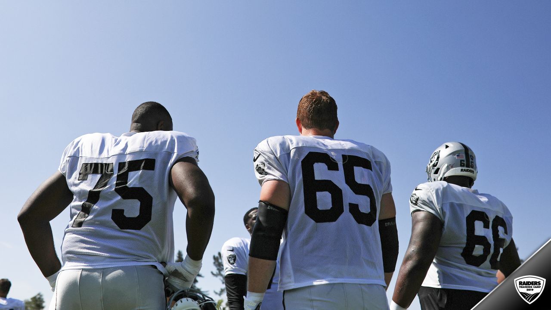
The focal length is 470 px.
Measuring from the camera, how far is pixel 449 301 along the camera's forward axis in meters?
3.80

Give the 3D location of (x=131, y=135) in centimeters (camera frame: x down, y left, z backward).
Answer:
(-15, 108, -354)

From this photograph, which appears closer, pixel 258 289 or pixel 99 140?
pixel 258 289

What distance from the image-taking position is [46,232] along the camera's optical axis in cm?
355

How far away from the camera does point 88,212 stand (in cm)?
316

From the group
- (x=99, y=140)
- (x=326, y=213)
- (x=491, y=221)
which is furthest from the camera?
(x=491, y=221)

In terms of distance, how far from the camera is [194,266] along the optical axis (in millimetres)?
3146

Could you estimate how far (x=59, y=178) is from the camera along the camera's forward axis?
3512 millimetres

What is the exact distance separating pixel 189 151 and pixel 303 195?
922 mm

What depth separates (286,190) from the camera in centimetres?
294

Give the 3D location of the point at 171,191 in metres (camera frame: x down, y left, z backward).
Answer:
(0.26, 0.72, -3.29)

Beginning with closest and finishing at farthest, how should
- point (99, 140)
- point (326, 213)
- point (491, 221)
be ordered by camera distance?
1. point (326, 213)
2. point (99, 140)
3. point (491, 221)

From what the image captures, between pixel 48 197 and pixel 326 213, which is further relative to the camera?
pixel 48 197

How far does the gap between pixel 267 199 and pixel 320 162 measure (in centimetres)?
41

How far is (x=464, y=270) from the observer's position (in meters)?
3.86

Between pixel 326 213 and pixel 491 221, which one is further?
pixel 491 221

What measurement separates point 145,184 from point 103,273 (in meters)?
0.61

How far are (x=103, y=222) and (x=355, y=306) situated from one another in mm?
1691

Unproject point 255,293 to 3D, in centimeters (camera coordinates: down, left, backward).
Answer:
(84, 12, -288)

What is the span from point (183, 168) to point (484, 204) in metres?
2.60

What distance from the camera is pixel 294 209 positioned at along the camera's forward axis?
9.57ft

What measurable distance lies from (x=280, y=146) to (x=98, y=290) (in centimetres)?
144

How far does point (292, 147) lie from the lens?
9.96 ft
